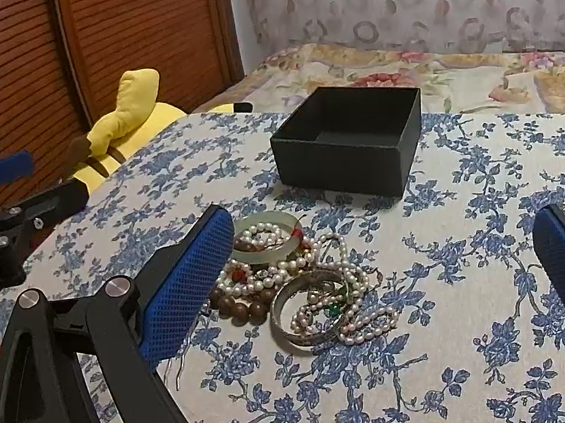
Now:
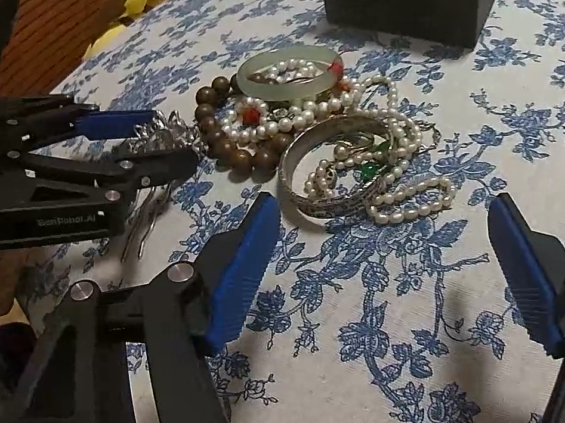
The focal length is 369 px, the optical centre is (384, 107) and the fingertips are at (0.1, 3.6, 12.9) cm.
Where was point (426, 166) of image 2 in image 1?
[375, 300]
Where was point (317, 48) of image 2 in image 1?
[279, 212]
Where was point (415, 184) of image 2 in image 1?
[369, 314]
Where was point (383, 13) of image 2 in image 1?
[327, 177]
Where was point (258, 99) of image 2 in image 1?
[242, 262]
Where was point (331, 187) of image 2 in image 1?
[310, 324]
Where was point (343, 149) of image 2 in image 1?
[313, 296]
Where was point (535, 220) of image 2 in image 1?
[457, 326]
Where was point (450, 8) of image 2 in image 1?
[379, 171]
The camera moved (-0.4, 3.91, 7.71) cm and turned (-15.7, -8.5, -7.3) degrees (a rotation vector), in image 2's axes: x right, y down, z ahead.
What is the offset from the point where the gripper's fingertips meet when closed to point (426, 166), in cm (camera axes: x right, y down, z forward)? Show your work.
In image 1: (375, 300)
Lens distortion: too large to triangulate
Depth by eye: about 18.8 cm
Right of the camera = (x - centre x) * depth / focal length = (426 - 384) * 18.8 / 369 = 2.1 cm
Down from the camera = (y - centre y) * depth / focal length = (166 - 107) * 18.8 / 369 = 3.0 cm
Offset = (right, down, depth) - fingertips = (2.1, 3.0, 18.8) - (0.1, 3.6, 12.9) = (2.0, -0.6, 5.9) cm
If I closed now, would that point be between the fingertips? no
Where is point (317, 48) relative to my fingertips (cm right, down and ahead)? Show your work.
In image 1: (279, 212)
Lens distortion: too large to triangulate
Depth by eye: about 25.6 cm
Right of the camera = (x - centre x) * depth / focal length = (317 - 384) * 25.6 / 369 = -4.6 cm
Down from the camera = (y - centre y) * depth / focal length = (48 - 107) * 25.6 / 369 = -4.1 cm
Offset = (right, down, depth) - fingertips = (-4.6, -4.1, 25.6) - (0.1, 3.6, 12.9) = (-4.7, -7.7, 12.7) cm
If I closed now, would that point be between the fingertips? no
